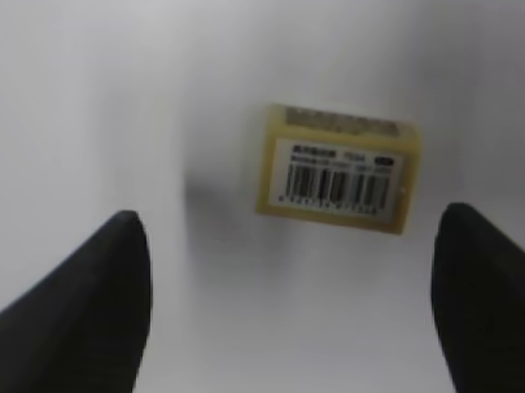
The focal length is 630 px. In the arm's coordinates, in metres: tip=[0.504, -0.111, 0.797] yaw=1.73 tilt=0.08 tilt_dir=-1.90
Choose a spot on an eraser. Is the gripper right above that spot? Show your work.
Eraser: pixel (335, 177)
Spot straight below the gripper: (297, 228)
Gap right in the image ≈ 0.008 m
Gap up in the image ≈ 0.012 m
Image right, in the arm's axes = (cos(yaw), sin(yaw)) = (cos(1.73), sin(1.73)) = (-0.159, 0.987)
Image up, in the arm's axes = (-sin(yaw), cos(yaw)) = (-0.987, -0.159)
Move = gap right · image right + gap up · image up = 0.008 · (-0.159, 0.987) + 0.012 · (-0.987, -0.159) = (-0.013, 0.006) m
New position = tip + move = (0.504, -0.111) + (-0.013, 0.006) = (0.491, -0.105) m
Distance to move = √((-0.013)² + 0.006²) = 0.014 m
Lined up (within 0.02 m)? 0.014 < 0.02, so yes
